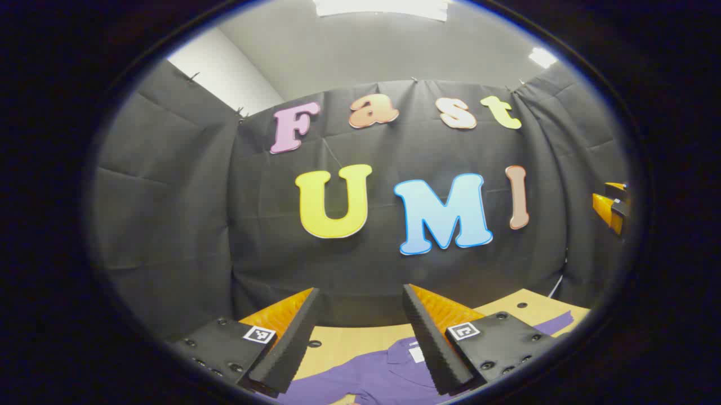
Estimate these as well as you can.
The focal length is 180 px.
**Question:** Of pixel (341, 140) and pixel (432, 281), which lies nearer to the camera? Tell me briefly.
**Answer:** Pixel (432, 281), by the look of it.

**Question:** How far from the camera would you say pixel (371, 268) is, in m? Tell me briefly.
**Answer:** About 0.713 metres.

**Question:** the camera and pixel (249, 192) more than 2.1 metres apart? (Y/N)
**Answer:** N.

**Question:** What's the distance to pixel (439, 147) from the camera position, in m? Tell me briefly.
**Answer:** Pixel (439, 147) sits about 0.771 metres away.

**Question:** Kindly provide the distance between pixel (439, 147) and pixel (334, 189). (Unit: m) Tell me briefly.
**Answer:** About 0.560 metres apart.

